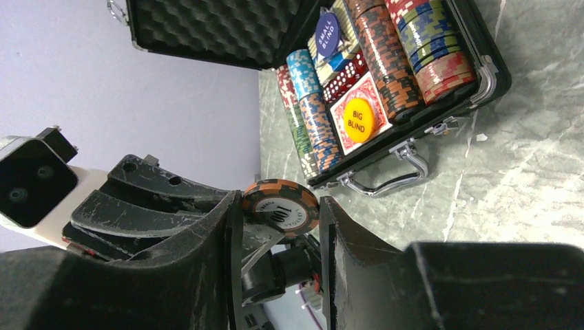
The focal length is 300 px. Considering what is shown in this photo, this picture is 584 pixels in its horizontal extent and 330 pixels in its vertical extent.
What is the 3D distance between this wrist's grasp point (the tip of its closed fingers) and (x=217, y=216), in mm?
48

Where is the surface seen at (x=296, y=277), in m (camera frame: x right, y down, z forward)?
(-0.002, 0.196, 0.512)

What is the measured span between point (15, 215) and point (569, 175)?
1.110 ft

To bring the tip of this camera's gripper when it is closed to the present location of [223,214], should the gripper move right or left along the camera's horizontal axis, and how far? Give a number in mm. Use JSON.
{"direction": "left", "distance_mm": 21}

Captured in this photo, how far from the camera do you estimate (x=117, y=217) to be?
17.1cm

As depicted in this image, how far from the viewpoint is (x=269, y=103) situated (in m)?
0.62

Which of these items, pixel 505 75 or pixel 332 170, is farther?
pixel 332 170

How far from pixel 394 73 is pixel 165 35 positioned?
32.1 cm

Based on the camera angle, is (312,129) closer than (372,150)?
No

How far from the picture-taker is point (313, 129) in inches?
15.32

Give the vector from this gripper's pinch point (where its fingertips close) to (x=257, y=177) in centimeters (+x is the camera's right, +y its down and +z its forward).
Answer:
(-9.5, 1.8, 61.6)

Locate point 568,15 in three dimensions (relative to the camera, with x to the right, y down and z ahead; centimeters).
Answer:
(16.7, -9.1, 18.2)

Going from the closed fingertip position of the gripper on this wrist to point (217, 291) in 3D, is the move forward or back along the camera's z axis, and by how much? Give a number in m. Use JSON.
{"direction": "back", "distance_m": 0.066}

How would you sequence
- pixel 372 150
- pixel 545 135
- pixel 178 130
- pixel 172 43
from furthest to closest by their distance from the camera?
pixel 178 130, pixel 172 43, pixel 372 150, pixel 545 135

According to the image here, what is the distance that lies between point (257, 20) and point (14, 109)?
1.504 ft

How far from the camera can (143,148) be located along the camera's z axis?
2.043 feet

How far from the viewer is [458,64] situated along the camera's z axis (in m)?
0.21

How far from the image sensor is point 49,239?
0.17 metres

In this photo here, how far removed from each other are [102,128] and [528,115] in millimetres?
658

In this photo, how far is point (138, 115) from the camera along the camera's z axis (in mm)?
598

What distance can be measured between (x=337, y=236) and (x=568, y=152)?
19.6 centimetres

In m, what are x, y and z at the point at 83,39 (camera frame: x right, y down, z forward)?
(-0.377, -0.219, 0.522)

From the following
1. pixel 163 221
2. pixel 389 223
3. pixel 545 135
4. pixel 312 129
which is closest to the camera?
pixel 163 221

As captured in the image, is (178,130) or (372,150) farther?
(178,130)

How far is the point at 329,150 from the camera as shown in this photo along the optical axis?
37.7 centimetres

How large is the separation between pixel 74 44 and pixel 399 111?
1.873ft

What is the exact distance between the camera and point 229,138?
0.70 metres
